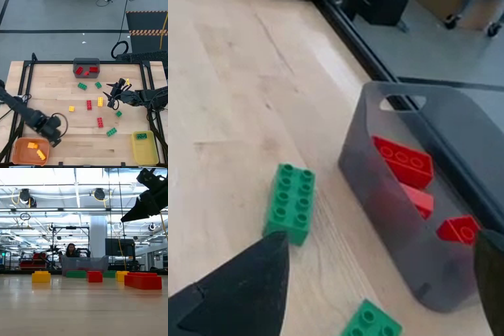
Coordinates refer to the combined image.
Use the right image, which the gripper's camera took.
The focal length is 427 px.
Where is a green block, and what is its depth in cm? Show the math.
Location: (291, 203)
Endpoints: (270, 199), (313, 209)
Span in pixels = sqrt((313 - 270)**2 + (209 - 199)**2) = 44 px
Actual span ~ 3.2 cm
Depth = focal length * actual span / span in pixels = 427 * 3.2 / 44 = 31.1 cm
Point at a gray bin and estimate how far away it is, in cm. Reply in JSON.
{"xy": [494, 186], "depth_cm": 40.6}
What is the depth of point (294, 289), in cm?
29.3
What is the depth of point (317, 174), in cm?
38.4
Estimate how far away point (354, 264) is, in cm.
32.8
